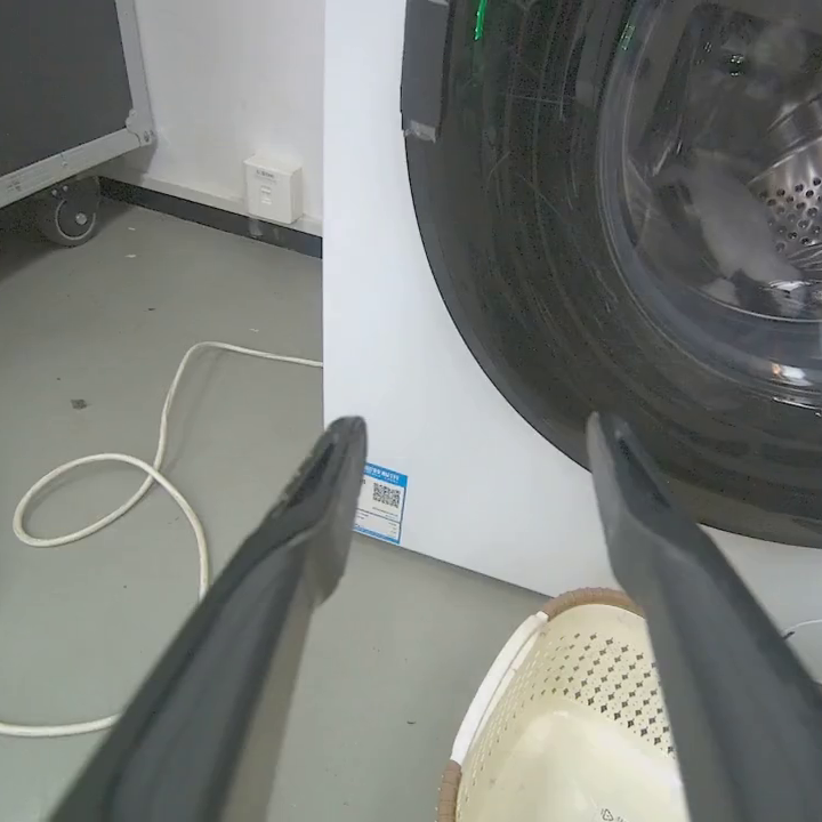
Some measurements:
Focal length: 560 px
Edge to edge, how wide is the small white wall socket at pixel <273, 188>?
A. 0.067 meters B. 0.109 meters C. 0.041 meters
B
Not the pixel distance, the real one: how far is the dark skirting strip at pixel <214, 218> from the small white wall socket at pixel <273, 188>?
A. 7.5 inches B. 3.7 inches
A
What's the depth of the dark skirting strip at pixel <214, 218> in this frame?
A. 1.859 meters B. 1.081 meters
B
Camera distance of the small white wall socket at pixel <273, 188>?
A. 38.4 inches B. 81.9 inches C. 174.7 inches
A
